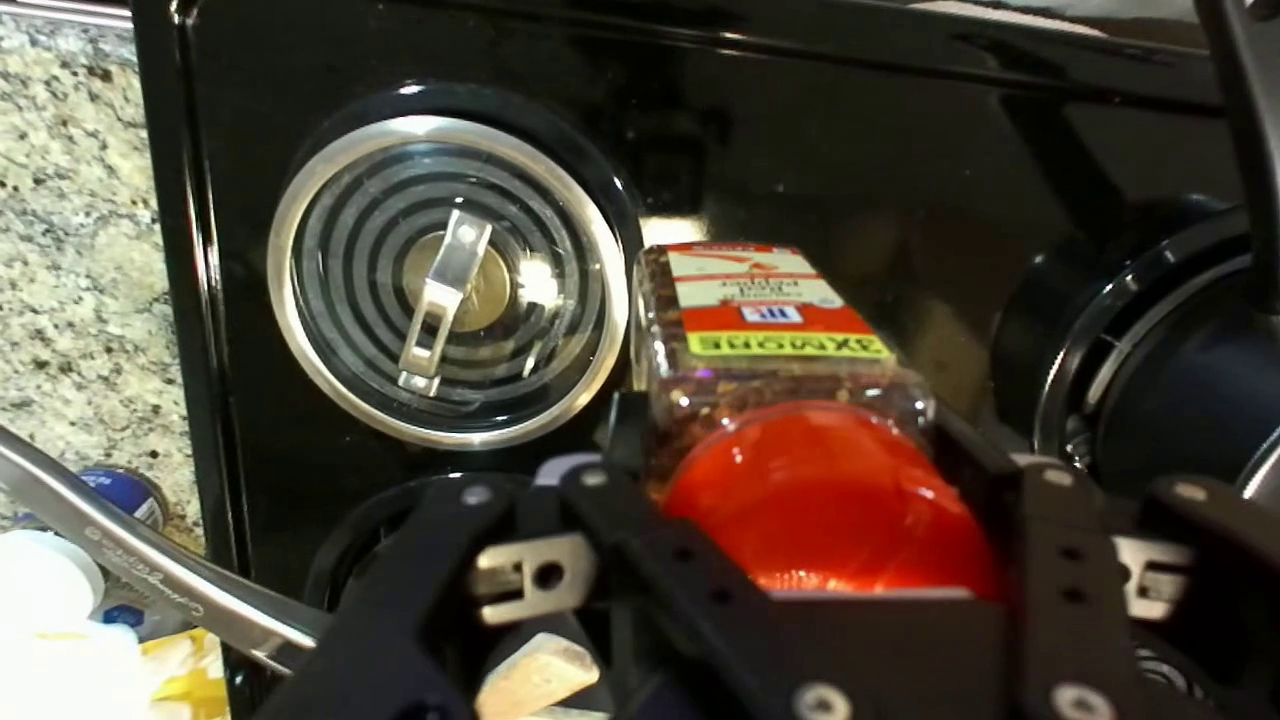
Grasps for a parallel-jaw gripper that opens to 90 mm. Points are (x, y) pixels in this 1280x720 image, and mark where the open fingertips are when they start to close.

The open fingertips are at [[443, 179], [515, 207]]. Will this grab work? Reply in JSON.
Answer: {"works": false, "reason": "misses"}

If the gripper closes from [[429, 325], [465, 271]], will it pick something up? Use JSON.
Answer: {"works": false, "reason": "too_narrow"}

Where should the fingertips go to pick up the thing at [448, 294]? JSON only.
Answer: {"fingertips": [[411, 273], [491, 301]]}

